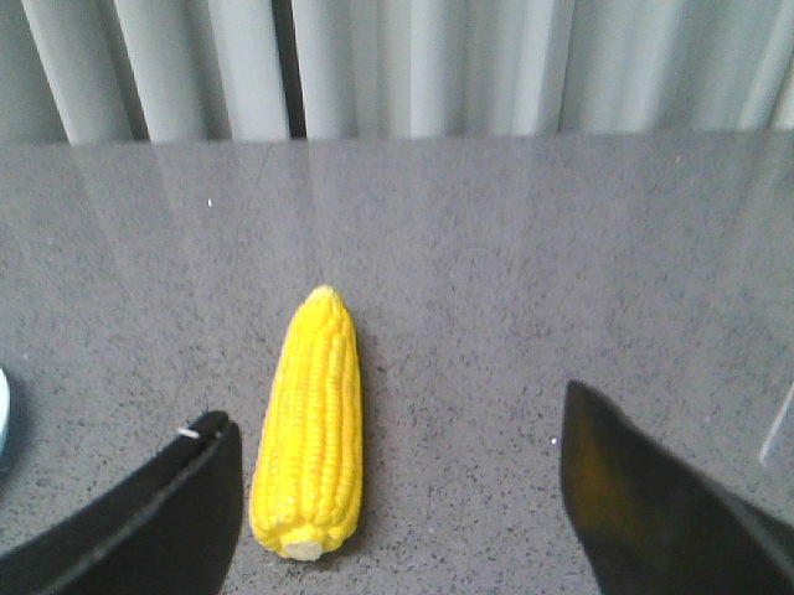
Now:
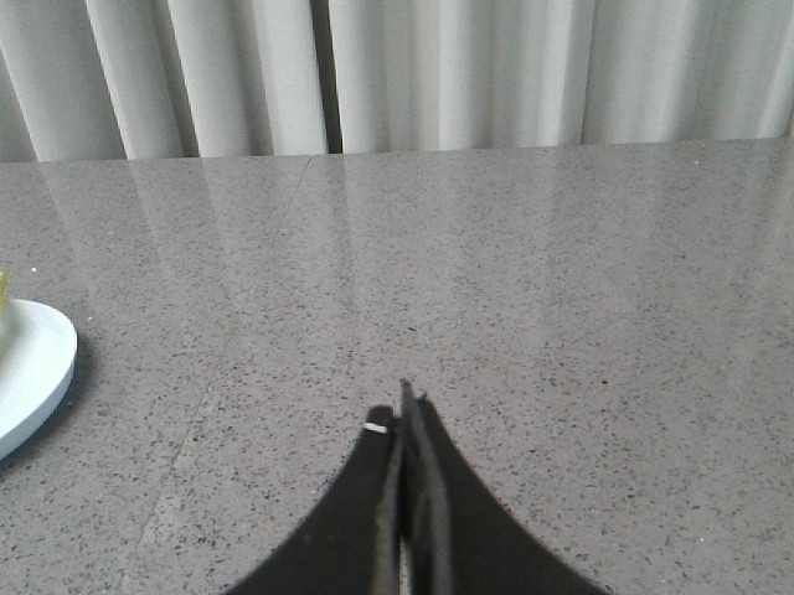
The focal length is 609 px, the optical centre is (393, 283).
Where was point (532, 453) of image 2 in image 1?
[510, 532]
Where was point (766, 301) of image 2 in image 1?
[750, 336]
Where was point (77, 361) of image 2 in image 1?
[11, 414]
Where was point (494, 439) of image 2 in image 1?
[470, 514]
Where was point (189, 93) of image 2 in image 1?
[134, 71]
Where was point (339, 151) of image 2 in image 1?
[302, 137]
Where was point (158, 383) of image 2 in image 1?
[103, 442]
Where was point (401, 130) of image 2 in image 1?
[369, 113]
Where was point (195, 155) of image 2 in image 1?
[144, 137]
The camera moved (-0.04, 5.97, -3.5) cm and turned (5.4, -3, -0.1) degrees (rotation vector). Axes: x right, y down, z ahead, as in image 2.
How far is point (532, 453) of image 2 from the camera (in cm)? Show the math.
Match in image 1: (510, 532)
Lens distortion: small
With the camera's turn undone = (510, 532) rotated by (-5.4, 3, 0.1) degrees = (549, 606)
Disparity in y = 606 − 453 = 153 px
Pixels from centre = 606 − 283 = 323 px
Depth = (focal length × move down − pixels from centre × move ahead) / disparity = (609 × 5.97 − 323 × (-3.5)) / 153 = (3635.73 − (-1130.5)) / 153 = 4766.23 / 153 = 31.2 cm
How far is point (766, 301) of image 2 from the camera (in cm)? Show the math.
Match in image 1: (750, 336)
Lens distortion: small
With the camera's turn undone = (750, 336) rotated by (-5.4, 3, 0.1) degrees = (799, 398)
Disparity in y = 398 − 301 = 97 px
Pixels from centre = 398 − 283 = 115 px
Depth = (focal length × move down − pixels from centre × move ahead) / disparity = (609 × 5.97 − 115 × (-3.5)) / 97 = (3635.73 − (-402.5)) / 97 = 4038.23 / 97 = 41.6 cm
